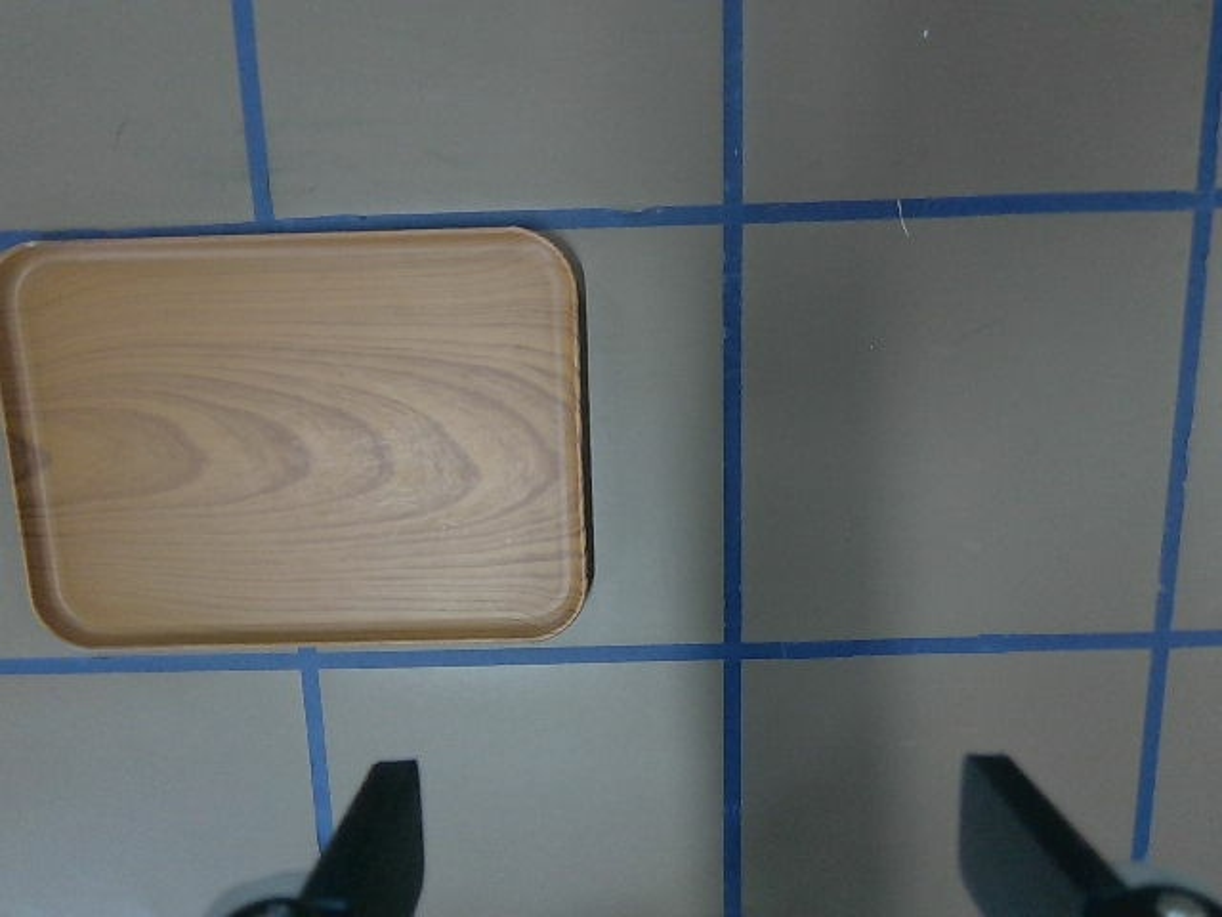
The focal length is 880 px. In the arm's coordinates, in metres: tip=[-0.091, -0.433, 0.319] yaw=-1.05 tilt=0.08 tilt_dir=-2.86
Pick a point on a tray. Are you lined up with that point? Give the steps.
Tray: pixel (281, 438)
Where the gripper would land: (650, 456)
Error right in the image: about -0.200 m
Error up in the image: about 0.012 m
Image right, in the arm's axes = (cos(yaw), sin(yaw)) = (cos(-1.05), sin(-1.05)) = (0.498, -0.867)
Image up, in the arm's axes = (-sin(yaw), cos(yaw)) = (0.867, 0.498)
Move = error right * image right + error up * image up = -0.200 * (0.498, -0.867) + 0.012 * (0.867, 0.498) = (-0.089, 0.179) m
Goal = tip + move = (-0.091, -0.433) + (-0.089, 0.179) = (-0.180, -0.254) m
Length of the move = sqrt((-0.089)^2 + 0.179^2) = 0.200 m
Lined up (within 0.02 m)? 0.200 >= 0.02, so no
